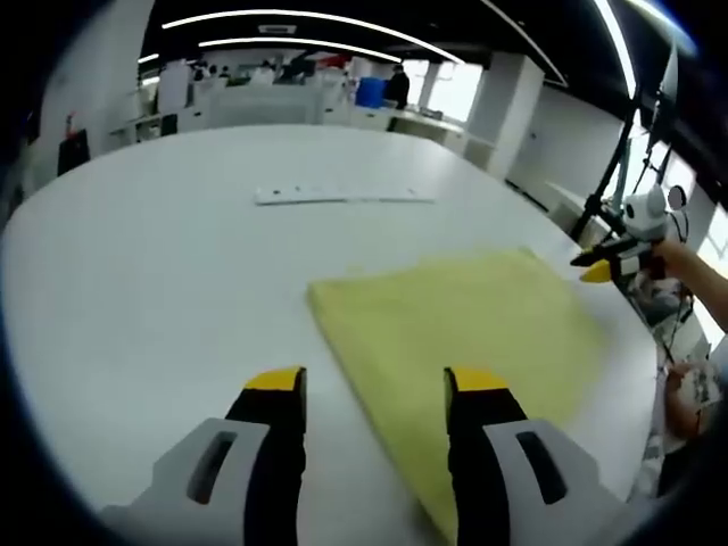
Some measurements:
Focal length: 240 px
The camera is separated from the thin pale strip near (x=341, y=196) by 0.340 metres.
The distance from the camera to the yellow sheet near (x=455, y=319) comes out to 0.209 metres.
The image puts pixel (x=381, y=463) at a depth of 0.115 metres.
The straight-line distance between the thin pale strip near (x=341, y=196) and the yellow sheet near (x=455, y=319) is 0.235 metres.
